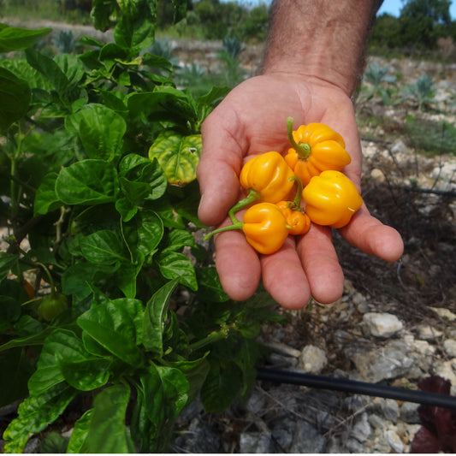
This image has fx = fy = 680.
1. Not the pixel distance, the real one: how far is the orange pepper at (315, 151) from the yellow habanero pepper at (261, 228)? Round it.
About 0.09 m apart.
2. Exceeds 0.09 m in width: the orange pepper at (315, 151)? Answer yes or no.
No
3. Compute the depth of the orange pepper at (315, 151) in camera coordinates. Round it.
It's 0.53 m away.
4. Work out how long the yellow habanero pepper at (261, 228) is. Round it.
That's around 0.06 m.
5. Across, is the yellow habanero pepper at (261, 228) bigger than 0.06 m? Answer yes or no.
No
